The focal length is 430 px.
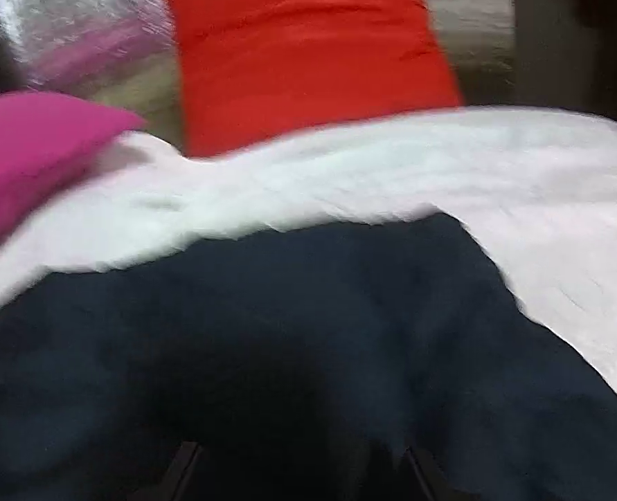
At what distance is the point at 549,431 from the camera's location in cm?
12.9

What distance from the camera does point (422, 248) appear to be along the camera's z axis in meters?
0.215

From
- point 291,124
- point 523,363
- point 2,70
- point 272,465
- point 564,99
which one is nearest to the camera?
point 272,465

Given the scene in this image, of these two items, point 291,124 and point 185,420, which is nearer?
point 185,420

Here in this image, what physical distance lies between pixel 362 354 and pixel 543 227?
20.3cm

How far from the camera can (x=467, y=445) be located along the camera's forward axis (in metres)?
0.130

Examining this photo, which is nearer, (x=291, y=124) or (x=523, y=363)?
(x=523, y=363)

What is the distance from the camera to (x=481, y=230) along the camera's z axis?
0.290 m

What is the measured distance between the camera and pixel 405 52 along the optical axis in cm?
56.0

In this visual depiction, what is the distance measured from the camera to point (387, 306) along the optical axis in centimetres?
18.7

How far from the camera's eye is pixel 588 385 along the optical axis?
14.0 centimetres

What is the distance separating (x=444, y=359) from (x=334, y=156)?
300mm

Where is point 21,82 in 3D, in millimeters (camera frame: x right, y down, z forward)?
(-581, -387, 694)

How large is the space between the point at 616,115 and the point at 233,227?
935mm

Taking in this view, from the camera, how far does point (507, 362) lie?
15.5 centimetres

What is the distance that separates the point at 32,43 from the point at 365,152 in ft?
2.371

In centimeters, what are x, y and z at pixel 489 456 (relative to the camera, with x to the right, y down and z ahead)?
(6.5, 6.9, 12.6)

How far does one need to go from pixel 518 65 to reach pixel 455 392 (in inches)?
32.34

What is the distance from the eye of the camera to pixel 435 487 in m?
0.083

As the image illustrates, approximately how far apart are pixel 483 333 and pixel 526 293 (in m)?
0.091

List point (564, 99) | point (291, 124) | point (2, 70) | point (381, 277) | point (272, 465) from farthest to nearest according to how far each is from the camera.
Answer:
point (564, 99) > point (2, 70) > point (291, 124) > point (381, 277) > point (272, 465)

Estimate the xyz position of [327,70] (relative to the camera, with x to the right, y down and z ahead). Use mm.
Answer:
(27, -252, 553)

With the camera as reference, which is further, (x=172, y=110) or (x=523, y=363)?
(x=172, y=110)
